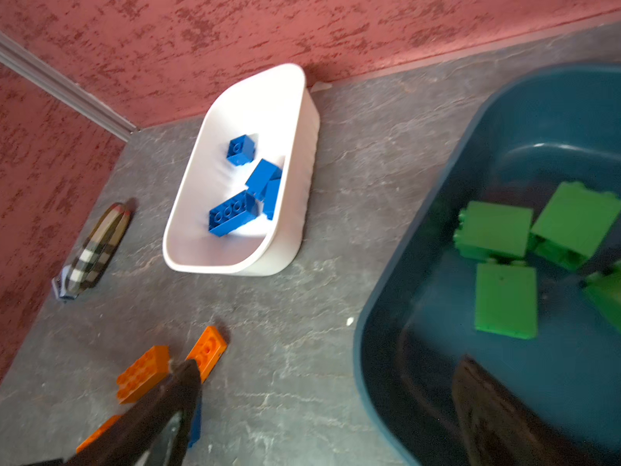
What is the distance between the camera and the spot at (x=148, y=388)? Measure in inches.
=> 12.9 inches
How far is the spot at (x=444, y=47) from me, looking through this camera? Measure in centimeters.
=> 30.2 centimeters
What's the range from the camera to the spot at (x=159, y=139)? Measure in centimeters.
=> 57.7 centimeters
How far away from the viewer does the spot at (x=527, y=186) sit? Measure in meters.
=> 0.198 meters
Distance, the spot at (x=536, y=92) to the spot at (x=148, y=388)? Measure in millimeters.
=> 465 millimeters
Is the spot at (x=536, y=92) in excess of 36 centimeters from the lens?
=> no
